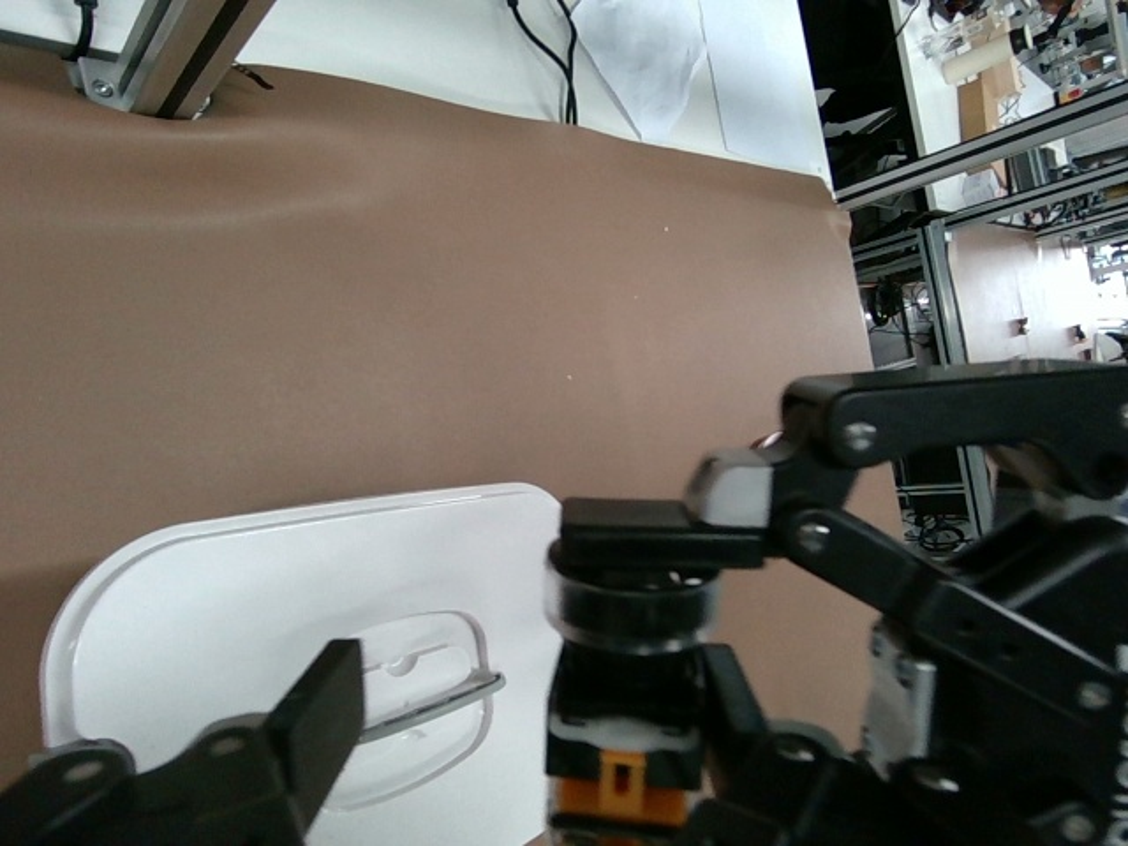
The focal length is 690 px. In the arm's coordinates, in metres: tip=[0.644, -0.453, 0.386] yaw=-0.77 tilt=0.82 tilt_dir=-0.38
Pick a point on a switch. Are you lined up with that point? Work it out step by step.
Switch: at (631, 697)
Spot straight below the gripper: (526, 688)
Offset right in the picture: about 0.006 m
Offset up in the picture: about 0.001 m
Picture right, in the arm's axes = (cos(yaw), sin(yaw)) = (cos(-0.77), sin(-0.77)) = (0.718, -0.696)
Picture up, in the arm's axes = (-sin(yaw), cos(yaw)) = (0.696, 0.718)
Move = offset right * picture right + offset up * picture up = 0.006 * (0.718, -0.696) + 0.001 * (0.696, 0.718) = (0.005, -0.003) m
New position = tip + move = (0.644, -0.453) + (0.005, -0.003) = (0.649, -0.456) m
Distance to move = sqrt(0.005^2 + (-0.003)^2) = 0.006 m
Lined up (within 0.02 m)? 0.006 < 0.02, so yes
